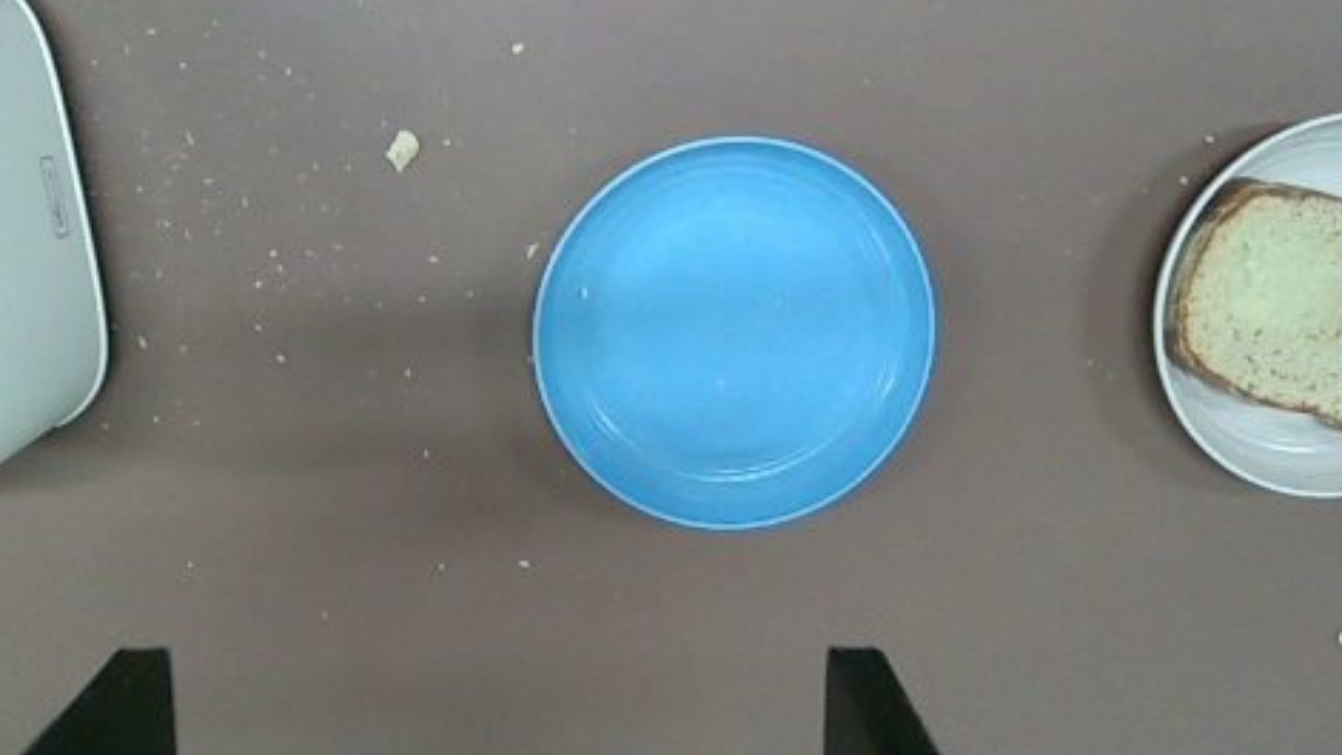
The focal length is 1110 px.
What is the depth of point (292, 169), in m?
0.548
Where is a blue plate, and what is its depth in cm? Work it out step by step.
Location: (730, 320)
Edge pixels: (534, 333), (933, 333)
Span in the image = 933 − 534 = 399 px
Physical span ≈ 19.7 cm
Distance from the camera = focal length × physical span ÷ span in the image = 1110 × 19.7 ÷ 399 = 54.8 cm
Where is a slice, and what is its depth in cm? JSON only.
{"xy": [1314, 300], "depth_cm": 55.0}
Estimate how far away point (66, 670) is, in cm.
59.1
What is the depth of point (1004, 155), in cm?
55.5
